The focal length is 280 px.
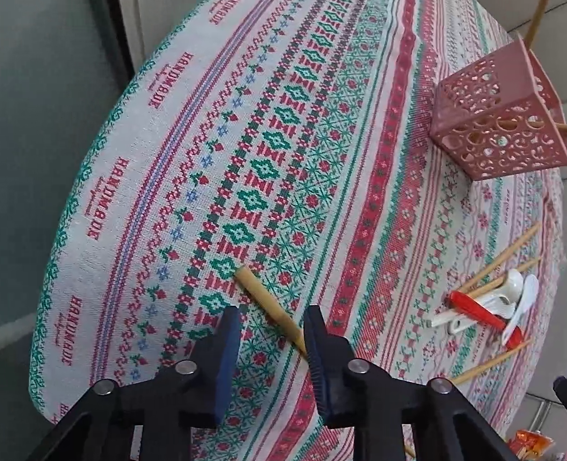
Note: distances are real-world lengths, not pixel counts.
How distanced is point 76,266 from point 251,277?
0.294 feet

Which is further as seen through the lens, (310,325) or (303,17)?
(303,17)

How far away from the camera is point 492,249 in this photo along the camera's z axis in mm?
211

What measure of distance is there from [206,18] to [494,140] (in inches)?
8.31

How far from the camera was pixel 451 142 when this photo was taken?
0.179 metres

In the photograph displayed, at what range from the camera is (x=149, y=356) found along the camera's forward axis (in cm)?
11.6

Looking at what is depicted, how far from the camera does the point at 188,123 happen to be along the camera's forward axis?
13.0 centimetres

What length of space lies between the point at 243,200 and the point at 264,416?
0.121 m

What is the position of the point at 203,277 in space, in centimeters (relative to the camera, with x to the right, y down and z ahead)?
(-3.8, 2.3, 12.8)

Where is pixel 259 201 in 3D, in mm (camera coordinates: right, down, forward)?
(-12, -15, 140)

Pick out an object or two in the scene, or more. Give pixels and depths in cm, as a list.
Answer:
- chopstick (268,305): 13.4 cm

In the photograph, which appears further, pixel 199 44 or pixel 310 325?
pixel 199 44

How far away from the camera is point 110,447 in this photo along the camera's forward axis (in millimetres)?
40

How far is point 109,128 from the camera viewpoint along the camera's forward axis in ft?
0.380

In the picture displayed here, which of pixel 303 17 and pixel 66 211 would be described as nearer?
pixel 66 211

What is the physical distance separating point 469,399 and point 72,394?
0.339 meters

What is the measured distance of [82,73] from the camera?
0.165 m

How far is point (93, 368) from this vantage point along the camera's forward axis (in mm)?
105
